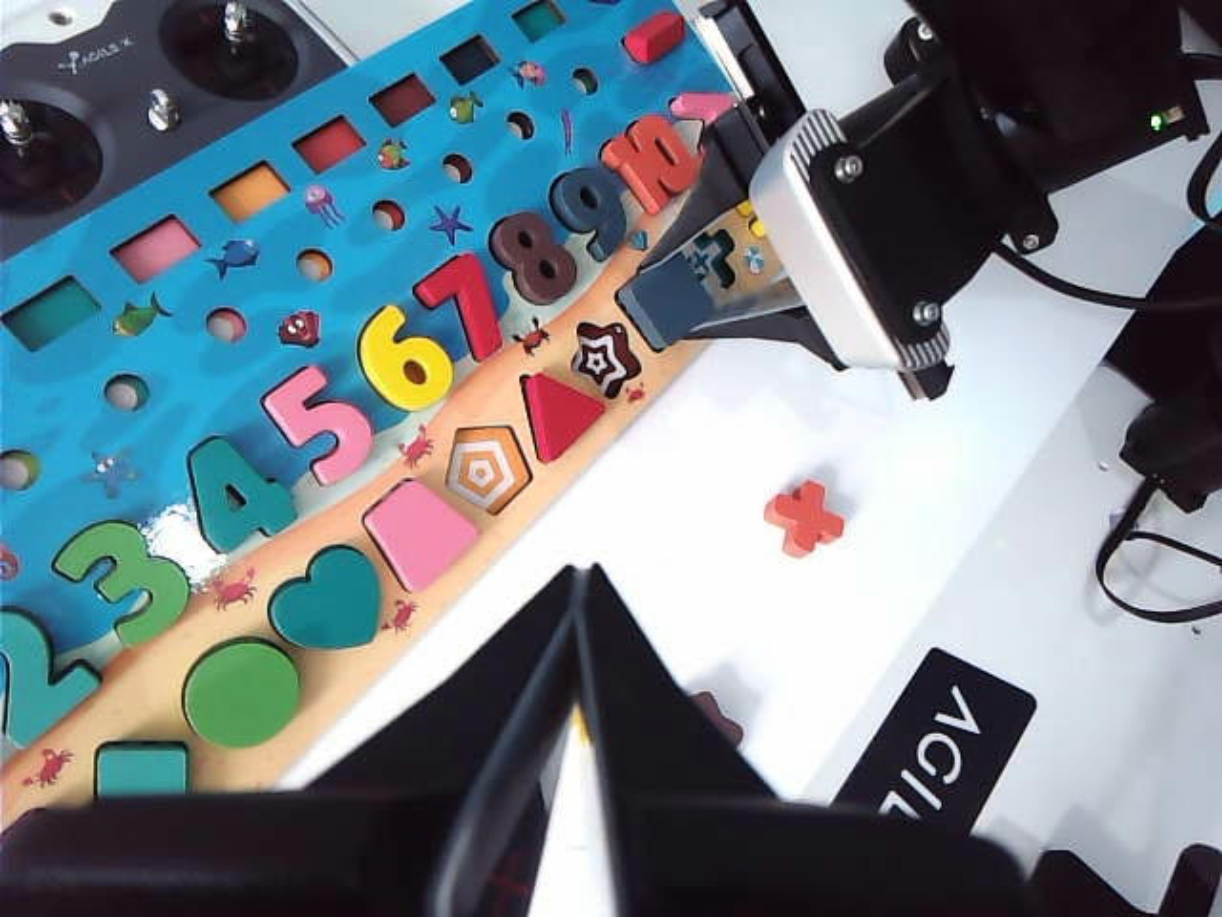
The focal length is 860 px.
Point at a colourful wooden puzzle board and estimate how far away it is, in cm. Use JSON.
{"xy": [482, 467], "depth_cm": 34.2}
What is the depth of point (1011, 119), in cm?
26.8
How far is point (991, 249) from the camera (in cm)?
26.6
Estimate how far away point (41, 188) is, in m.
0.301
